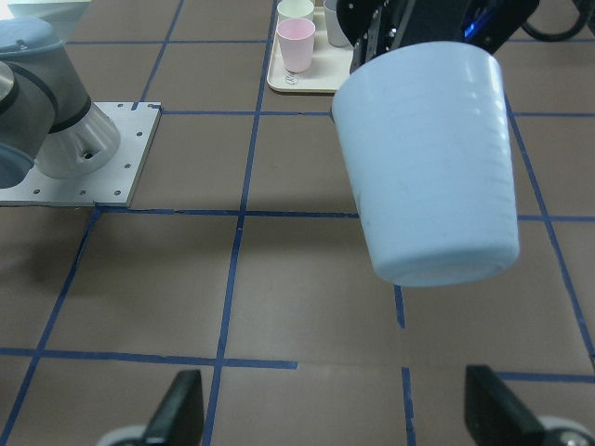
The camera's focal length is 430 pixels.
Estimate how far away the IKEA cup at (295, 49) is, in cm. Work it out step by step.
True span ≈ 10.2 cm
Endpoints: (295, 19), (295, 72)
Span in the image = 72 − 19 = 53 px
Depth = focal length × true span / span in the image = 430 × 10.2 / 53 = 82.8 cm
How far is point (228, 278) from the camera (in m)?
0.633
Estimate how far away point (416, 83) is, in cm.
16.7
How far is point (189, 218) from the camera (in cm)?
70.0
